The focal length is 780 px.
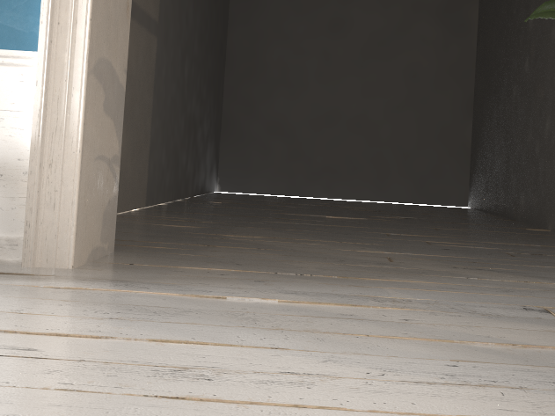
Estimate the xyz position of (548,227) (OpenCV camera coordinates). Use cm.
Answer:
(181, 13, 514)

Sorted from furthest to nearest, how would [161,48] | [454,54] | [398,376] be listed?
[454,54] > [161,48] > [398,376]

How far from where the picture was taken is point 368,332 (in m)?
1.57

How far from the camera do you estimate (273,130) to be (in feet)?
26.8

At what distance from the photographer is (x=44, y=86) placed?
2153 millimetres

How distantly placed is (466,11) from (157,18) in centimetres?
424

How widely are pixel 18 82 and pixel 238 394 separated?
1.43 metres

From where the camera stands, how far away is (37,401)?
104 centimetres

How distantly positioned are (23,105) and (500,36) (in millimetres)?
5534

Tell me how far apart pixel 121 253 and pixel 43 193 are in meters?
0.47

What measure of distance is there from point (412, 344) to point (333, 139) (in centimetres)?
673

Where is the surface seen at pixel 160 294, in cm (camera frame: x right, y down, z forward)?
(-27, 20, 188)

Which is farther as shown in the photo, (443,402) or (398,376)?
(398,376)

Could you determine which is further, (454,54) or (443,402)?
(454,54)

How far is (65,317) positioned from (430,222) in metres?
3.95

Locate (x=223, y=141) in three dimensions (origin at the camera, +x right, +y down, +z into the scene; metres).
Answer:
(-0.56, -0.71, 8.21)

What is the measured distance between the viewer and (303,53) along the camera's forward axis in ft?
26.6

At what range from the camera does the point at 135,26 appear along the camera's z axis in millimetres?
4362

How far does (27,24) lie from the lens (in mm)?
2203

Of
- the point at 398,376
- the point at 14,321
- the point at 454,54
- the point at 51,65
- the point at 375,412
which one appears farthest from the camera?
the point at 454,54

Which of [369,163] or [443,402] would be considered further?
[369,163]

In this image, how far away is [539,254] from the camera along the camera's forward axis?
3388 mm

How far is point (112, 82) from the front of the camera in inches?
95.5
